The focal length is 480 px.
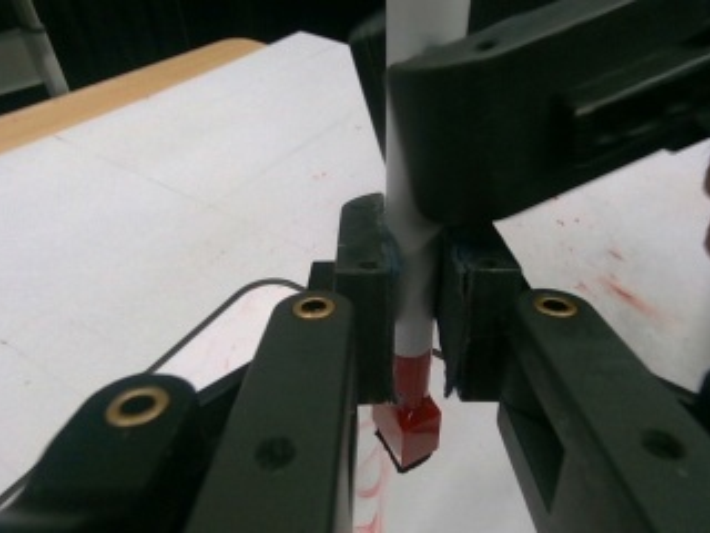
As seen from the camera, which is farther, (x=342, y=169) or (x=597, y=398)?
(x=342, y=169)

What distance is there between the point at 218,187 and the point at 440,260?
23.7cm

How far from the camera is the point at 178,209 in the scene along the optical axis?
285 mm

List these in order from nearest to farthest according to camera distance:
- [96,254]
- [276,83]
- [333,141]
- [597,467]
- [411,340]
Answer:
[597,467], [411,340], [96,254], [333,141], [276,83]

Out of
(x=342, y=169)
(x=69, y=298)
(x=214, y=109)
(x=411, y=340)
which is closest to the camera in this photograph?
(x=411, y=340)

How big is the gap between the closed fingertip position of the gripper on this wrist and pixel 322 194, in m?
0.20

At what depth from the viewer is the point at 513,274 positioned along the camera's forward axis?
0.08 m

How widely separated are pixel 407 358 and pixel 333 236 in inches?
6.76

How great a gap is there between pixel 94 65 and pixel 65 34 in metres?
0.11

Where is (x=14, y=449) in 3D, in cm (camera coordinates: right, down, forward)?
(-12.1, 6.5, 17.7)

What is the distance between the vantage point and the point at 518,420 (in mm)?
76

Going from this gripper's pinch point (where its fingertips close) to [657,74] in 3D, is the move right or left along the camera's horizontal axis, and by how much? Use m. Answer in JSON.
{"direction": "right", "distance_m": 0.026}

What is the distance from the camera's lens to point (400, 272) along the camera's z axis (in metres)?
0.10

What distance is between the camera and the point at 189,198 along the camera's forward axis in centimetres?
29.4

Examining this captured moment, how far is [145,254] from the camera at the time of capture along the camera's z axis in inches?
10.09

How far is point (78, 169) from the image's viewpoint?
0.31 meters

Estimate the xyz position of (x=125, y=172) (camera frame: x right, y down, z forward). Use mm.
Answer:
(-146, -60, 314)

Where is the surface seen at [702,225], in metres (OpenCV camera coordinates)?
(0.214, -0.025, 0.283)

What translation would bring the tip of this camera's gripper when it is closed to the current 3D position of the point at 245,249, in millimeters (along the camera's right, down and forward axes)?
(-69, -4, 153)

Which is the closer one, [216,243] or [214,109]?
[216,243]

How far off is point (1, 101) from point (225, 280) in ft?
5.39

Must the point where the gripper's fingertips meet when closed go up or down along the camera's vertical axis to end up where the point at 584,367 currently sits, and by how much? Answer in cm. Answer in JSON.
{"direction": "down", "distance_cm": 1.7}

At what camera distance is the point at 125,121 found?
0.36 m

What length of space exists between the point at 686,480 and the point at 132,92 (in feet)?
1.55

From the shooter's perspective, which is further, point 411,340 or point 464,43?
point 411,340

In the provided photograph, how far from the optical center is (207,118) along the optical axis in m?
0.37
